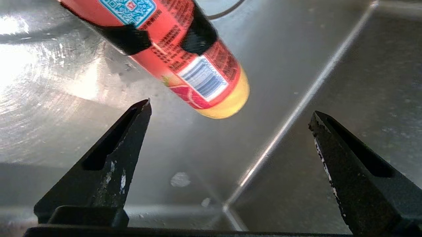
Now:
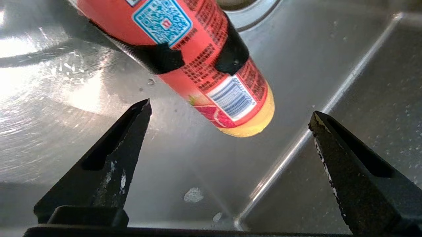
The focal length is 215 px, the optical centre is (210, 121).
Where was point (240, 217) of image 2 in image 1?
[228, 202]
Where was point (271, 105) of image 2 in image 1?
[245, 87]
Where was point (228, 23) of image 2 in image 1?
[194, 6]
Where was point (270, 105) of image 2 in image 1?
[244, 87]
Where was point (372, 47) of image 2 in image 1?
[351, 34]
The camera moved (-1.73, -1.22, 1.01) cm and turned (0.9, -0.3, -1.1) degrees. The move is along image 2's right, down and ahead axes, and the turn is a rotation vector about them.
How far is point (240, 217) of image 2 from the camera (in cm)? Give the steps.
In image 1: (228, 202)
Lens distortion: small
Without the rotation = (228, 202) rotated by (-0.9, 0.3, 1.1) degrees = (228, 206)
Shift in x = 228 - 240 = -12 px
Pixels from centre = 228 - 210 = 18 px
Depth = (focal length · move right - pixels from centre · move ahead) / shift = (215 · (-1.73) - 18 · 1.01) / (-12) = (-371.95 - 18.18) / (-12) = -390.13 / (-12) = 32.5 cm
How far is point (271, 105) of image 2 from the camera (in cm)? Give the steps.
In image 1: (245, 87)
Lens distortion: small
Without the rotation = (245, 87) rotated by (-0.9, 0.3, 1.1) degrees = (247, 91)
Shift in x = 247 - 271 = -24 px
Pixels from centre = 247 - 210 = 37 px
Depth = (focal length · move right - pixels from centre · move ahead) / shift = (215 · (-1.73) - 37 · 1.01) / (-24) = (-371.95 - 37.37) / (-24) = -409.32 / (-24) = 17.1 cm
